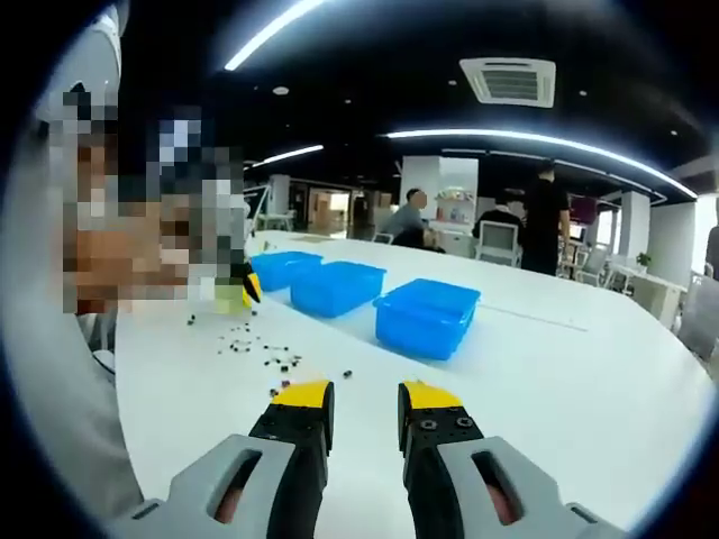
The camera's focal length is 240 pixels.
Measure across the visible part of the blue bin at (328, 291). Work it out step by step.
Physical size ≈ 17.4 cm
Edges: (291, 289), (381, 289)
Size in the image = 381 - 291 = 90 px
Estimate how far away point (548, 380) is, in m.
0.206
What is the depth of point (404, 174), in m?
4.821
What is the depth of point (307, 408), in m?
0.081
